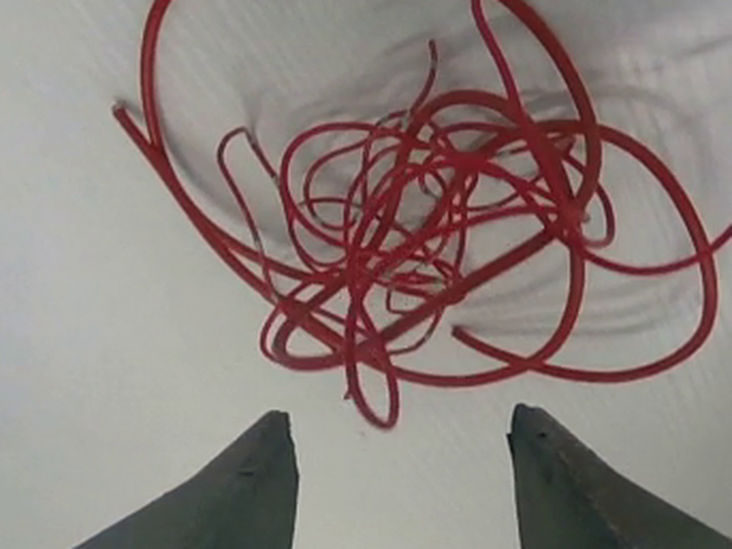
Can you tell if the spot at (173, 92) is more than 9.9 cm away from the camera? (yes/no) yes
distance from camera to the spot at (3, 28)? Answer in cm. 21.8 cm
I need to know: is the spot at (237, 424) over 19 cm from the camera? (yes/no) yes
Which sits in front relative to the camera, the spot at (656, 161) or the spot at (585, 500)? the spot at (585, 500)
